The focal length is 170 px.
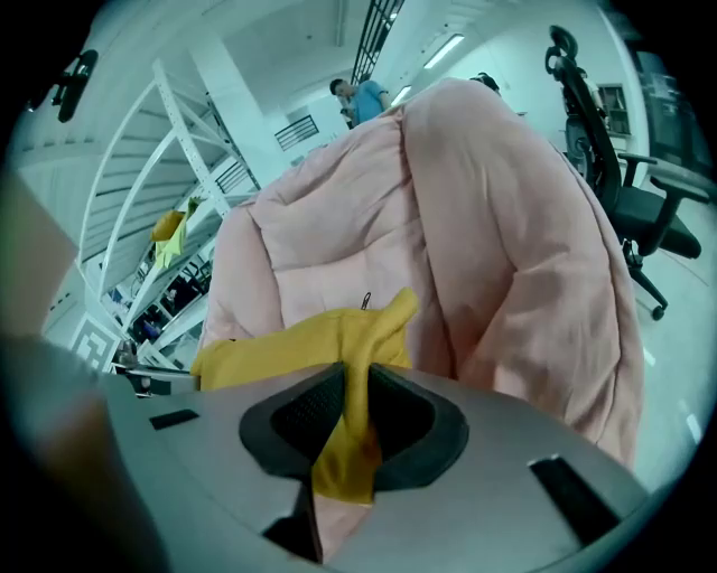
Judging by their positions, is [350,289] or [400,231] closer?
[400,231]

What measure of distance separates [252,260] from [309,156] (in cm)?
25.7

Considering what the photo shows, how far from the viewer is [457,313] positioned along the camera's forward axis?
19.2 cm

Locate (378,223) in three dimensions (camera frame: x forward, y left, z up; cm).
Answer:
(25.5, -2.9, 9.4)

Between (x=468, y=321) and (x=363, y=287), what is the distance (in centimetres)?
17.1

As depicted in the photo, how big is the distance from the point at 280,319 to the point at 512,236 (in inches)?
16.46

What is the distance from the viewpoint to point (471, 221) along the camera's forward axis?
0.467 feet

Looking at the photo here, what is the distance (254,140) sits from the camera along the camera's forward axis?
2.464 ft

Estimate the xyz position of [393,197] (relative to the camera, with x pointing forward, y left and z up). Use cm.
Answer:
(23.9, -5.3, 13.2)

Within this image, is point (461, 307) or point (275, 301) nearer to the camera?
point (461, 307)

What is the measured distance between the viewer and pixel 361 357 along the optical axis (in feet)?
0.338

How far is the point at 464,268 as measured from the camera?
0.545 feet

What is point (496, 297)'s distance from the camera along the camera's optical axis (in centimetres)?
13.9

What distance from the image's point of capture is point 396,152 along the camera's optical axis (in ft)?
0.735

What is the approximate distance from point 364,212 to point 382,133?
0.449 feet

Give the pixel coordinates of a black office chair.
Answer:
[627,190]

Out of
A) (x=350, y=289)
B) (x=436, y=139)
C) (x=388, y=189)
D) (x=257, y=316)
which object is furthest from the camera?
(x=257, y=316)

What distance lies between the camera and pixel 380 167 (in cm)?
23.0
